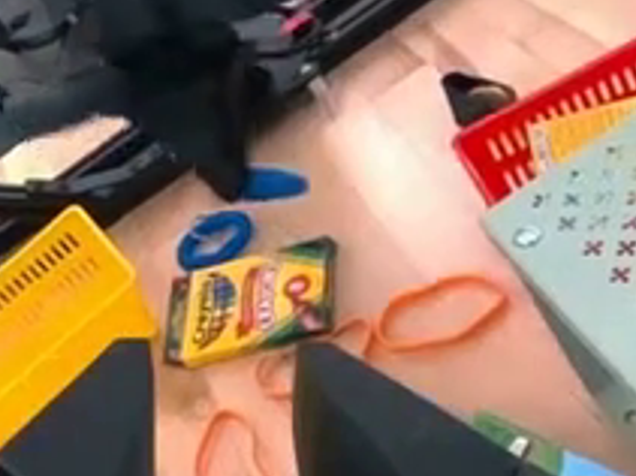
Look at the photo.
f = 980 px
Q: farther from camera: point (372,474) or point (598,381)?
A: point (598,381)
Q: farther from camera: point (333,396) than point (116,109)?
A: nope
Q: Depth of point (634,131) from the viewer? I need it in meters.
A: 0.396 m
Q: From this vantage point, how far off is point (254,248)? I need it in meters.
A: 0.657 m
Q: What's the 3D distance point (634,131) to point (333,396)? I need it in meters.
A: 0.330 m
